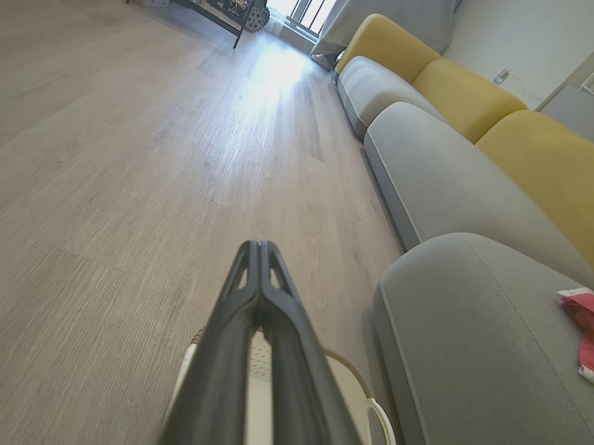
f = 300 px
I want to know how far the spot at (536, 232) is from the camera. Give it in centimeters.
It's roughly 94.1 cm from the lens.
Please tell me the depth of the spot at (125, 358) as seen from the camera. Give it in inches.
Depth: 17.9 in.
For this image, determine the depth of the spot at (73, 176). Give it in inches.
24.8 in or so.
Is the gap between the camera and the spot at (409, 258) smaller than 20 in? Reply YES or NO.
NO
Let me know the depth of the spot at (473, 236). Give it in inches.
Approximately 26.1 in.
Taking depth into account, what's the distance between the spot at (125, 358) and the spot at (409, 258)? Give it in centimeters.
I get 60.4 cm.
